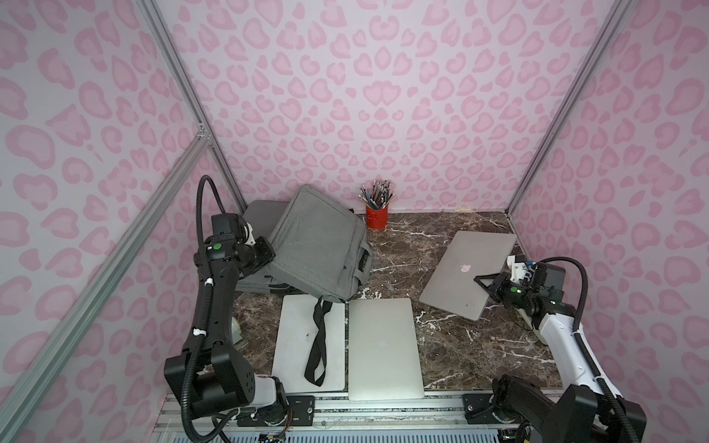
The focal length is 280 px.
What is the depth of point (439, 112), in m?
0.94
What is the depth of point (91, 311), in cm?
54.4
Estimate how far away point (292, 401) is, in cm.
76.1
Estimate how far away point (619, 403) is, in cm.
40.2
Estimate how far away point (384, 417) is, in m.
0.74
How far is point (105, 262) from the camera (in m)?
0.59
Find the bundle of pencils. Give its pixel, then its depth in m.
(377, 198), 1.113 m
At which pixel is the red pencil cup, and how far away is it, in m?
(376, 218), 1.122 m
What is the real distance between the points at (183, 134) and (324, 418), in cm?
93.8
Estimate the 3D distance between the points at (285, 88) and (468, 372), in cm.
103.6
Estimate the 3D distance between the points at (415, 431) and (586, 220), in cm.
80.0
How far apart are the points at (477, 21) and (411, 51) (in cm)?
18.6
